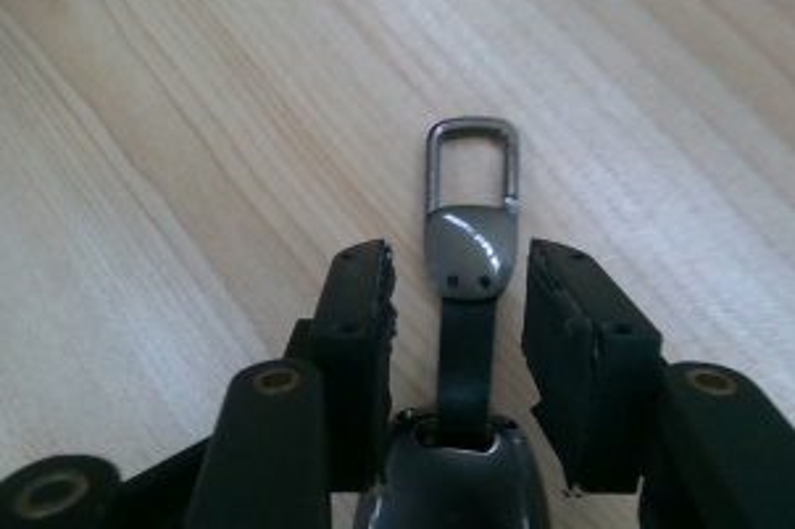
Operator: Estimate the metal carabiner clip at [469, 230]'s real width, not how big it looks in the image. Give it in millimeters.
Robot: About 20 mm
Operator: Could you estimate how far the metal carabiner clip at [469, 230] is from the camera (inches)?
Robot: About 4.9 in
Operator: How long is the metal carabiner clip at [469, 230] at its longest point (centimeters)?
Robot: About 4.2 cm
